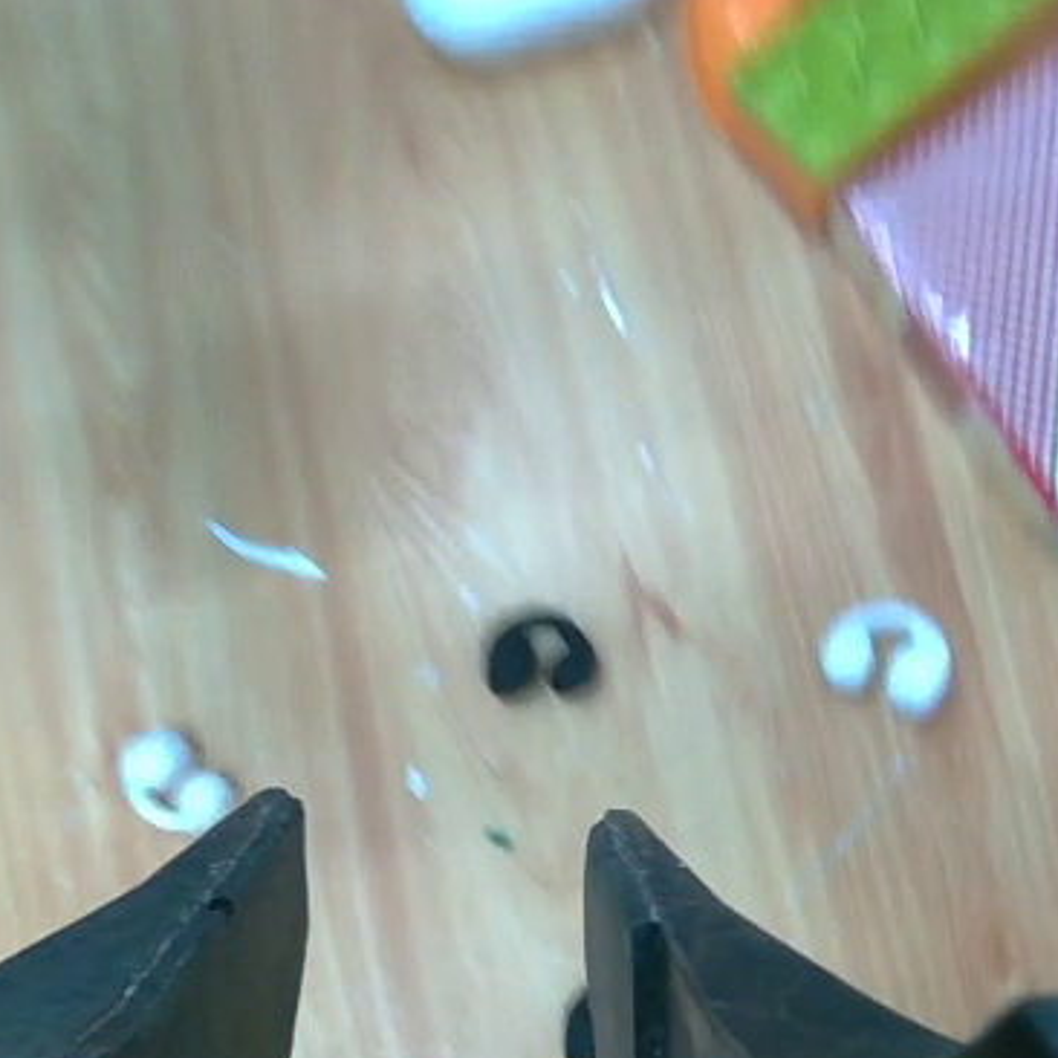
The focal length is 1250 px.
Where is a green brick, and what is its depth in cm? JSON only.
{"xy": [874, 50], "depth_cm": 26.9}
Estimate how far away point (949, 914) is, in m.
0.279
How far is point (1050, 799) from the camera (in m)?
0.276
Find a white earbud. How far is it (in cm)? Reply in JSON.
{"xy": [883, 620], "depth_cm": 28.1}
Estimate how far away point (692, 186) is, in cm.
30.4
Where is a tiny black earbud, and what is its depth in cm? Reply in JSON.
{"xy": [542, 648], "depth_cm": 30.0}
